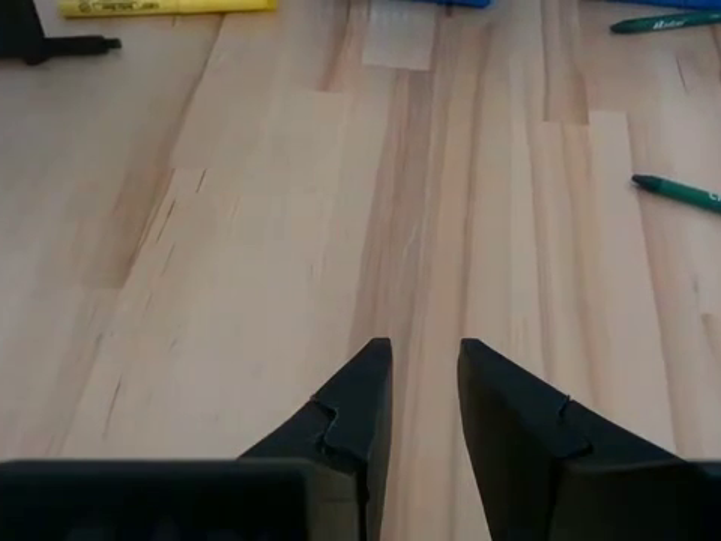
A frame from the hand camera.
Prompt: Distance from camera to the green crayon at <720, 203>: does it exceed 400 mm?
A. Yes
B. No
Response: B

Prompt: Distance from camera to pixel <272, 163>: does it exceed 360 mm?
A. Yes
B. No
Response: B

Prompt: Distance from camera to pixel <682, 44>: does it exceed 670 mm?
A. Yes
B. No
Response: B

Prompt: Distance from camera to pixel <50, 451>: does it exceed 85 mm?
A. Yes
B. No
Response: A

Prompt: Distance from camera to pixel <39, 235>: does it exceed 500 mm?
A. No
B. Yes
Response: A

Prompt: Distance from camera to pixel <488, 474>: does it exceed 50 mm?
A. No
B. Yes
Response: B

